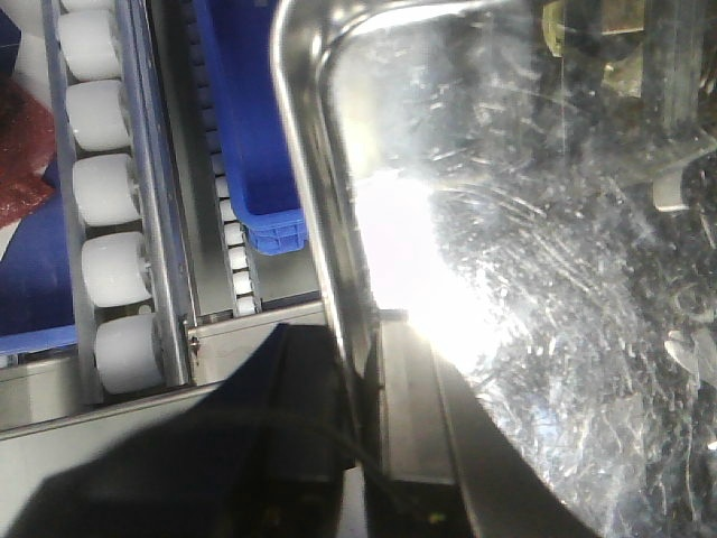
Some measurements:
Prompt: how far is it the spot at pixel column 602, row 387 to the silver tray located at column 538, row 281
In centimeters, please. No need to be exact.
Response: Approximately 4 centimeters

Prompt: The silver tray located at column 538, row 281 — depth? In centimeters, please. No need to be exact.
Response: Approximately 15 centimeters

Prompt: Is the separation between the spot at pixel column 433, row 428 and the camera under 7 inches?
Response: Yes

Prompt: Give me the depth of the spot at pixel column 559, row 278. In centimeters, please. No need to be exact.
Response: Approximately 15 centimeters

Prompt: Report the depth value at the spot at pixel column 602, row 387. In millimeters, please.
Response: Approximately 157 millimeters

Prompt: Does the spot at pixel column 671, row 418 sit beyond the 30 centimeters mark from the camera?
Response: No

